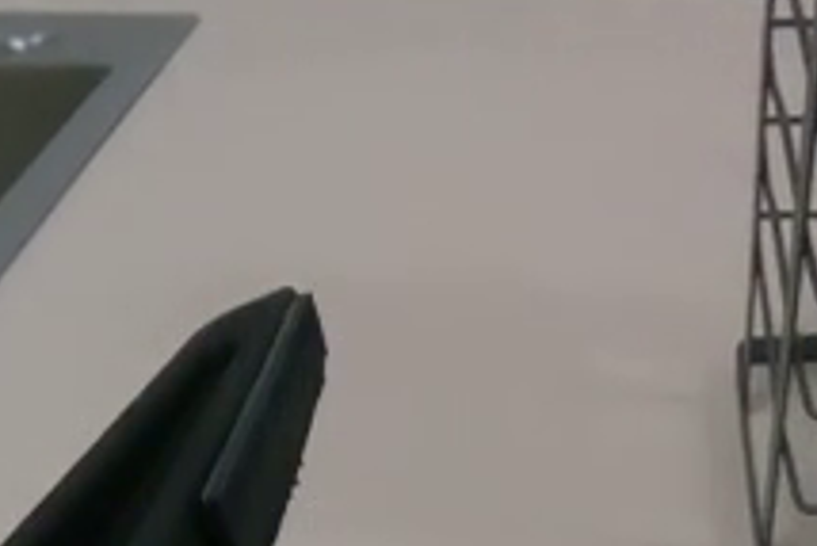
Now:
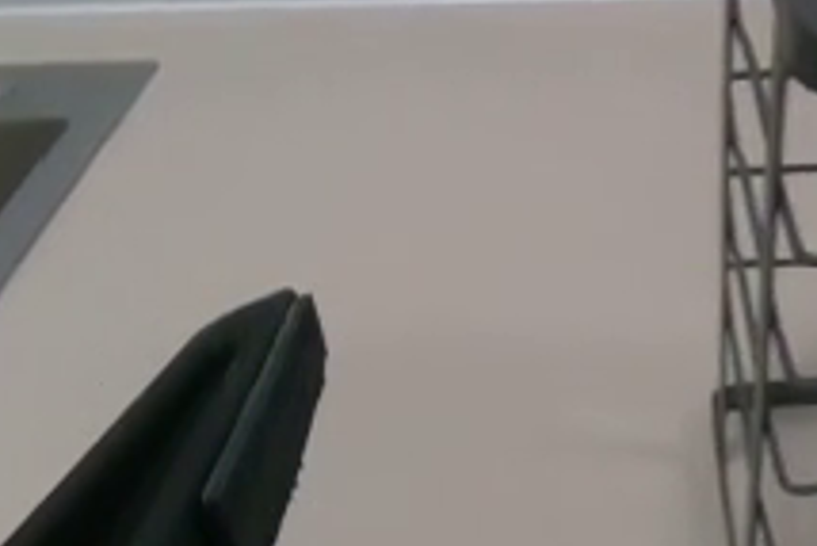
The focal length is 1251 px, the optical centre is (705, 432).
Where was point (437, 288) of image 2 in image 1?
[468, 237]
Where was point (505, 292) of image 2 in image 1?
[535, 244]
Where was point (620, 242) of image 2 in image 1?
[649, 201]
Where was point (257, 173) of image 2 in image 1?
[294, 123]
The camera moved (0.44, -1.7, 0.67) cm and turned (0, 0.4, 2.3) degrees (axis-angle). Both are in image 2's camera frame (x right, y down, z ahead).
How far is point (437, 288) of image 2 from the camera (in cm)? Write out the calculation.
Match in image 1: (468, 237)
Lens distortion: small
Corrected for the turn = (468, 237) rotated by (0, -0.4, -2.3) degrees = (451, 247)
Parallax in y = 247 − 288 = -41 px
Pixels from centre = 247 − 432 = -185 px
Depth = (focal length × move down − pixels from centre × move ahead) / parallax = (1251 × (-1.7) − (-185) × 0.67) / (-41) = (-2126.7 − (-123.95)) / (-41) = -2002.75 / (-41) = 48.8 cm
